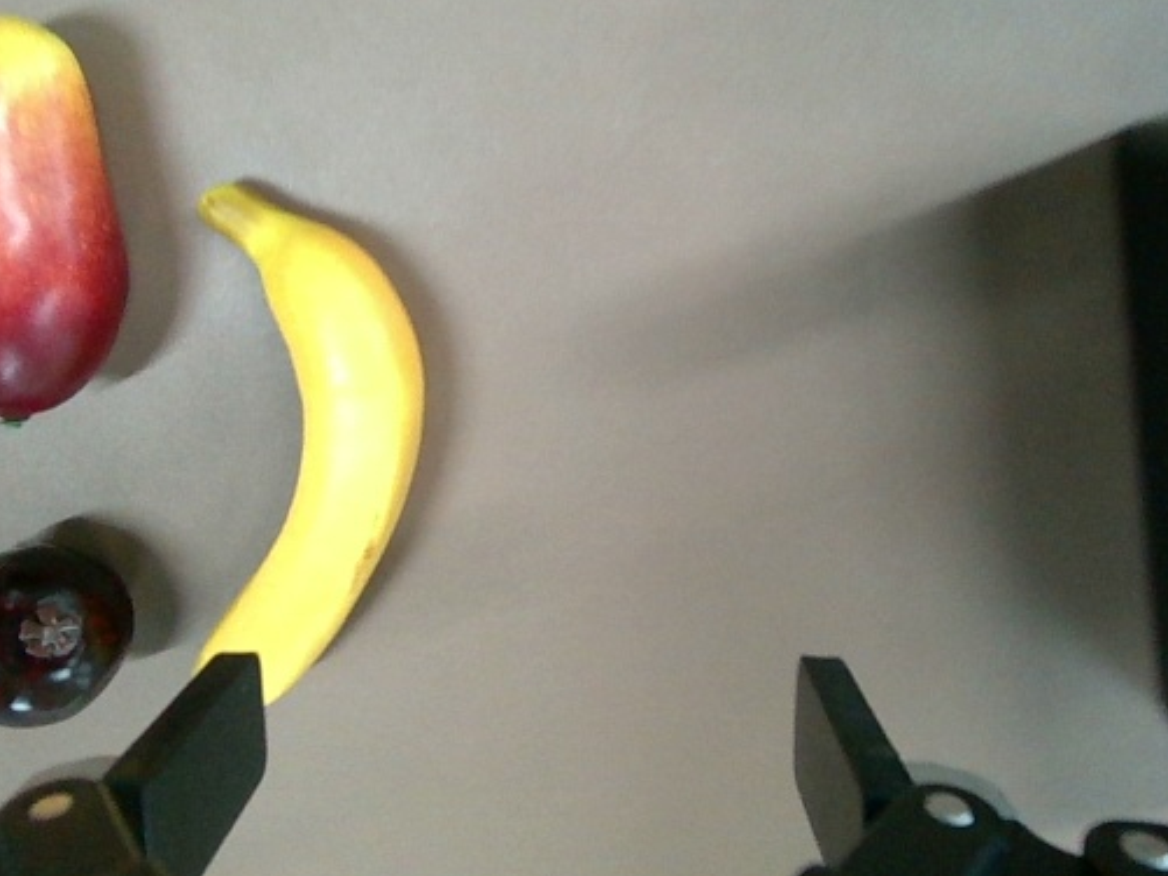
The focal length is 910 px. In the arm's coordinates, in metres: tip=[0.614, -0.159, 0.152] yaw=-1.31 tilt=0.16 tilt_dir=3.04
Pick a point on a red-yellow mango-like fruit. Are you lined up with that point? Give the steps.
Red-yellow mango-like fruit: pixel (1, 213)
Where the gripper would land: (580, 433)
Error right in the image ≈ -0.160 m
Error up in the image ≈ 0.083 m
Image right, in the arm's axes = (cos(yaw), sin(yaw)) = (cos(-1.31), sin(-1.31)) = (0.258, -0.966)
Image up, in the arm's axes = (-sin(yaw), cos(yaw)) = (0.966, 0.258)
Move = error right × image right + error up × image up = -0.160 × (0.258, -0.966) + 0.083 × (0.966, 0.258) = (0.039, 0.176) m
Goal = tip + move = (0.614, -0.159) + (0.039, 0.176) = (0.653, 0.017) m
Length of the move = √(0.039² + 0.176²) = 0.180 m
Lined up (within 0.02 m)? 0.180 ≥ 0.02, so no
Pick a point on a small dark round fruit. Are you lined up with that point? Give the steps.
Small dark round fruit: pixel (31, 632)
Where the gripper would land: (580, 433)
Error right in the image ≈ -0.181 m
Error up in the image ≈ -0.054 m
Image right, in the arm's axes = (cos(yaw), sin(yaw)) = (cos(-1.31), sin(-1.31)) = (0.258, -0.966)
Image up, in the arm's axes = (-sin(yaw), cos(yaw)) = (0.966, 0.258)
Move = error right × image right + error up × image up = -0.181 × (0.258, -0.966) + (-0.054) × (0.966, 0.258) = (-0.099, 0.161) m
Goal = tip + move = (0.614, -0.159) + (-0.099, 0.161) = (0.515, 0.002) m
Length of the move = √((-0.099)² + 0.161²) = 0.189 m
Lined up (within 0.02 m)? 0.189 ≥ 0.02, so no
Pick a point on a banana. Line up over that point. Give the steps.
Banana: pixel (334, 434)
Where the gripper would land: (580, 433)
Error right in the image ≈ -0.075 m
Error up in the image ≈ 0.012 m
Image right, in the arm's axes = (cos(yaw), sin(yaw)) = (cos(-1.31), sin(-1.31)) = (0.258, -0.966)
Image up, in the arm's axes = (-sin(yaw), cos(yaw)) = (0.966, 0.258)
Move = error right × image right + error up × image up = -0.075 × (0.258, -0.966) + 0.012 × (0.966, 0.258) = (-0.008, 0.076) m
Goal = tip + move = (0.614, -0.159) + (-0.008, 0.076) = (0.606, -0.083) m
Length of the move = √((-0.008)² + 0.076²) = 0.076 m
Lined up to begin with (within 0.02 m)? 0.076 ≥ 0.02, so no
